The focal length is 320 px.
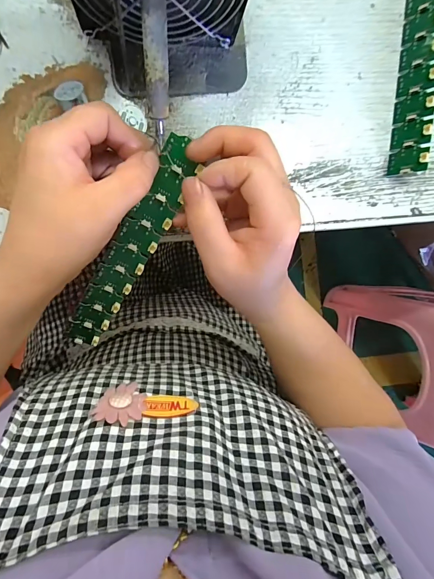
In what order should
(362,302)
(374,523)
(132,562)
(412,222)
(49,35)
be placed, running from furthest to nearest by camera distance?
1. (362,302)
2. (412,222)
3. (49,35)
4. (374,523)
5. (132,562)

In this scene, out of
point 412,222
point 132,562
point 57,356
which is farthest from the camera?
point 57,356

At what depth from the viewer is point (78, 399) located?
0.220 metres

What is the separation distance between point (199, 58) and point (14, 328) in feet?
0.825

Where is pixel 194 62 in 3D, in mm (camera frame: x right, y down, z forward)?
(-19, -186, 258)

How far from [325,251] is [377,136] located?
0.718 meters

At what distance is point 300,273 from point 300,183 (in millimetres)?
738

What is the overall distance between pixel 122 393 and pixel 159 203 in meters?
0.134

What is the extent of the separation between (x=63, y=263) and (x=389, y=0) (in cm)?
34.7

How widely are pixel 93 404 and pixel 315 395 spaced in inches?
7.48

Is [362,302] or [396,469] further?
[362,302]

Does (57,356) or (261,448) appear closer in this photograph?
(261,448)

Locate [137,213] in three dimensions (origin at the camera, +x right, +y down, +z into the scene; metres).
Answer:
(-0.057, -0.054, 0.225)

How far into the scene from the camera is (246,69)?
0.873 feet

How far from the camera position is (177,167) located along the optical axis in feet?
0.687

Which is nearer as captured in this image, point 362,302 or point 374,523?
point 374,523

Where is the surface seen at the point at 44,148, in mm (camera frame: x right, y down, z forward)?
(-90, -73, 158)

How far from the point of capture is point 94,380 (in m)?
0.240

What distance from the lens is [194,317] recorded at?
0.414 m

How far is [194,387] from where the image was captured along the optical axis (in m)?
0.252

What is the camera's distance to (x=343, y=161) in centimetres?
28.8

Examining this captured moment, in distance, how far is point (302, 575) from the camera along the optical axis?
0.161m

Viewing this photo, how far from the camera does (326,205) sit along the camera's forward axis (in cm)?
28.7
